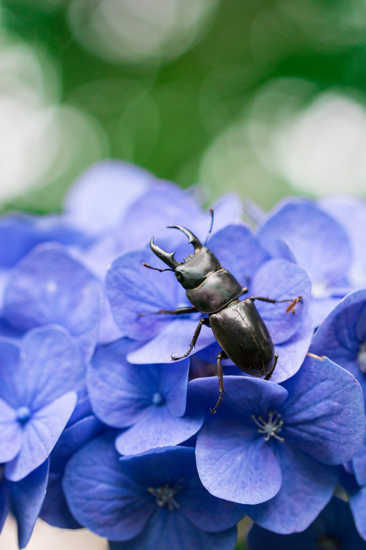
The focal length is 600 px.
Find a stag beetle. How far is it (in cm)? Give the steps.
Pixel: (222, 310)
Opposite edges: (169, 226), (269, 378)
Size in the image = sqrt((269 - 169)**2 + (378 - 226)**2) = 182 px
Physical size ~ 3.8 cm
Depth = focal length * physical size / size in the image = 600 * 3.8 / 182 = 12.5 cm
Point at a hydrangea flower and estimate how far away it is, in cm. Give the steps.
Pixel: (171, 296)
Opposite edges: (110, 302), (308, 299)
Size in the image = sqrt((308 - 110)**2 + (302 - 299)**2) = 198 px
Physical size ~ 4.3 cm
Depth = focal length * physical size / size in the image = 600 * 4.3 / 198 = 13.0 cm
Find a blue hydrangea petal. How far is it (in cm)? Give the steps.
Pixel: (323, 411)
Opposite edges: (310, 354), (337, 463)
Size in the image = sqrt((337 - 310)**2 + (463 - 354)**2) = 112 px
Physical size ~ 2.2 cm
Depth = focal length * physical size / size in the image = 600 * 2.2 / 112 = 11.8 cm
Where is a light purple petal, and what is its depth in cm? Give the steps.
Pixel: (55, 295)
Opposite edges: (15, 267), (97, 323)
Size in the image = sqrt((97 - 15)**2 + (323 - 267)**2) = 99 px
Physical size ~ 2.4 cm
Depth = focal length * physical size / size in the image = 600 * 2.4 / 99 = 14.5 cm
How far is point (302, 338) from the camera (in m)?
0.12
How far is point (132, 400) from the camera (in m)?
0.13
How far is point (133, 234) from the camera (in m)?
0.15
